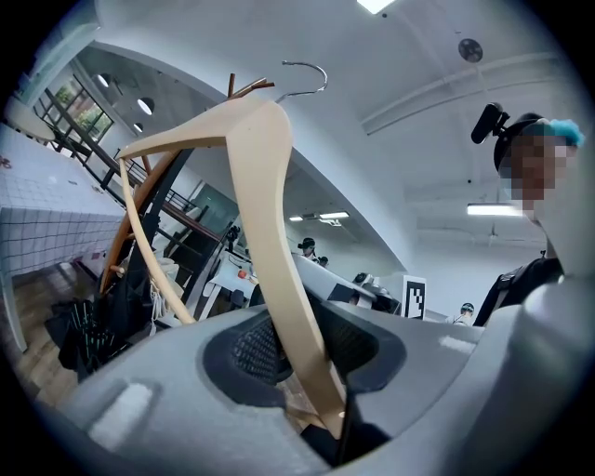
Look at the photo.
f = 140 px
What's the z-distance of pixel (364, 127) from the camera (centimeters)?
179.5
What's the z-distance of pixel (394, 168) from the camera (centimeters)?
219.2
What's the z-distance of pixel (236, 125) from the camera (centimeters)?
8.4
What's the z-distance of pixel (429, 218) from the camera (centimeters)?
245.2
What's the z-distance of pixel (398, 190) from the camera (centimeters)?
229.4
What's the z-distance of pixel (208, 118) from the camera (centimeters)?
8.9
